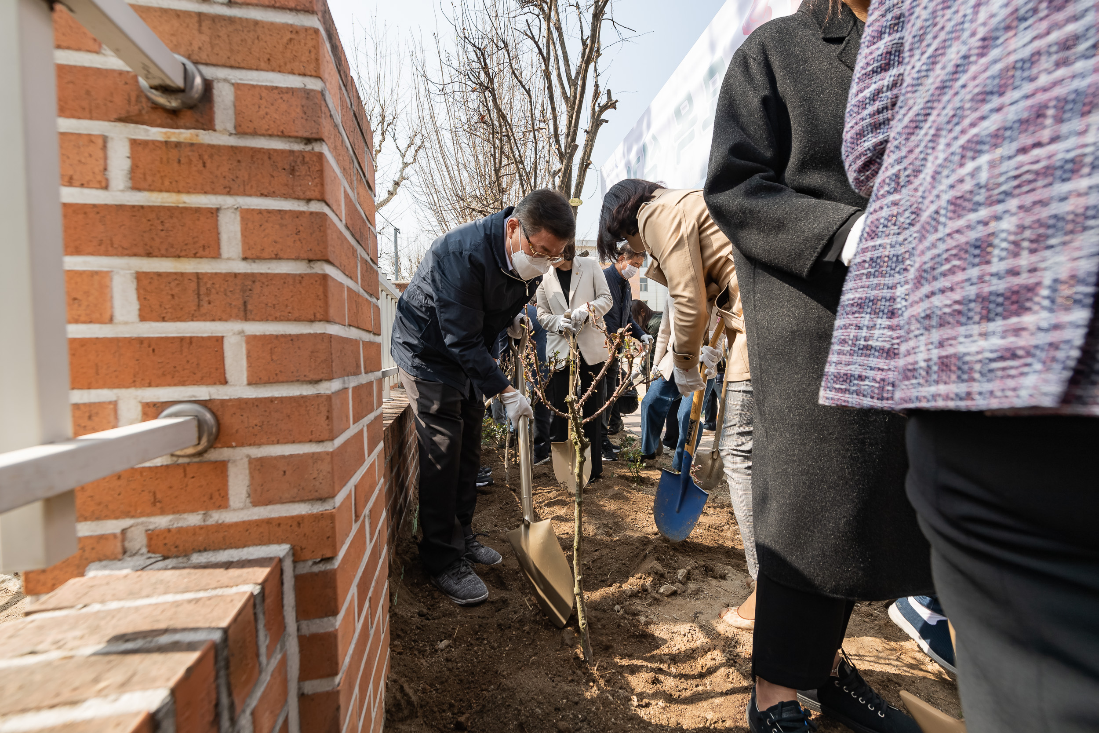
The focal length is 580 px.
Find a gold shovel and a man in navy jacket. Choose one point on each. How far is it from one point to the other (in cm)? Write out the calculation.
Gold shovel: at (539, 533), depth ~ 197.7 cm
Man in navy jacket: at (467, 367), depth ~ 203.8 cm
Gap in the image plane ~ 61.5 cm
Depth gap = 203.8 - 197.7 = 6.1 cm
Distance = sqrt(gap in the image plane**2 + depth gap**2) = sqrt(61.5**2 + 6.1**2) = 61.8 cm
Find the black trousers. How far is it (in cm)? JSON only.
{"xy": [445, 466], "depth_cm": 208.0}
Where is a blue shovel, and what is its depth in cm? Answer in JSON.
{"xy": [682, 486], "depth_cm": 222.4}
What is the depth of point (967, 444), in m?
0.704
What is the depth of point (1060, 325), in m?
0.626
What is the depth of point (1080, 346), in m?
0.621
